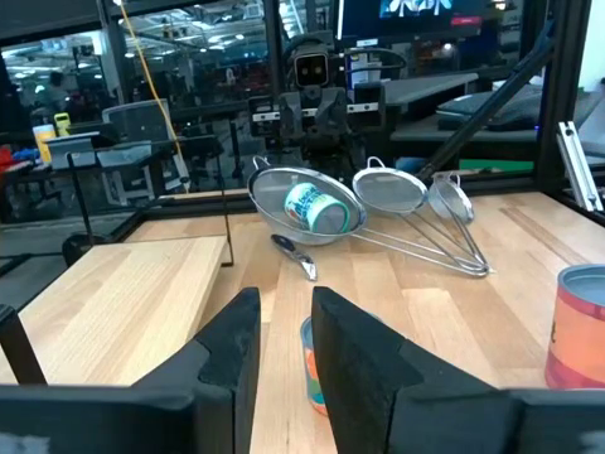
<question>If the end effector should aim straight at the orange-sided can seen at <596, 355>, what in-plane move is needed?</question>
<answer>right by 8.6 in; down by 4.4 in</answer>
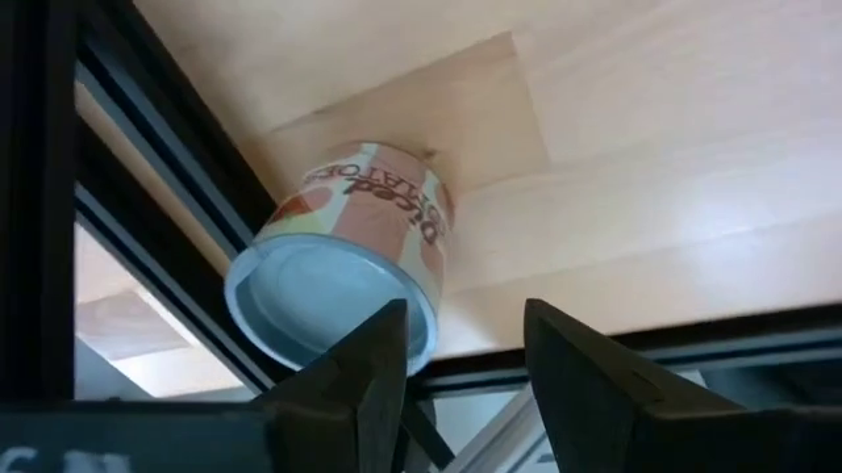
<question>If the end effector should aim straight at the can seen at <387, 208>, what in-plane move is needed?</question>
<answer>left by 0.8 in; up by 0.8 in</answer>
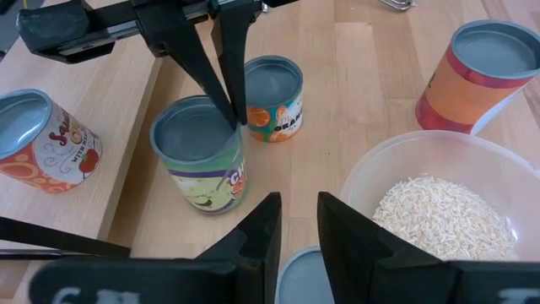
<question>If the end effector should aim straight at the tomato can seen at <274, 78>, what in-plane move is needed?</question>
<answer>left by 0.3 in; up by 1.4 in</answer>
